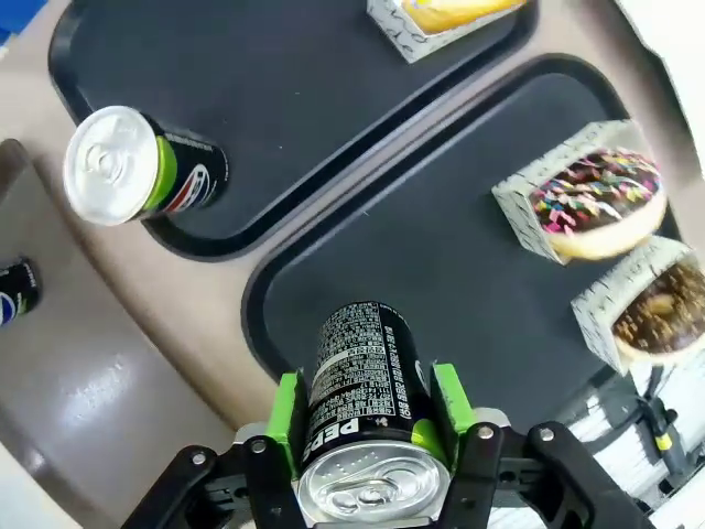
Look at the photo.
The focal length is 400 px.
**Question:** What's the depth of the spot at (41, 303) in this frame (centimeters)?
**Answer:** ~27 cm

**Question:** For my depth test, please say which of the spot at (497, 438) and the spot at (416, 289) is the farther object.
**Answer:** the spot at (416, 289)

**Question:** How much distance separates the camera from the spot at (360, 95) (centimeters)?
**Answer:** ~25 cm

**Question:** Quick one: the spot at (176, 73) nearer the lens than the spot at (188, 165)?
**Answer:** no

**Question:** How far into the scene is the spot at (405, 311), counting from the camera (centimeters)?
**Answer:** ~29 cm

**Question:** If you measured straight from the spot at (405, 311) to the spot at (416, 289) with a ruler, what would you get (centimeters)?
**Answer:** ~2 cm

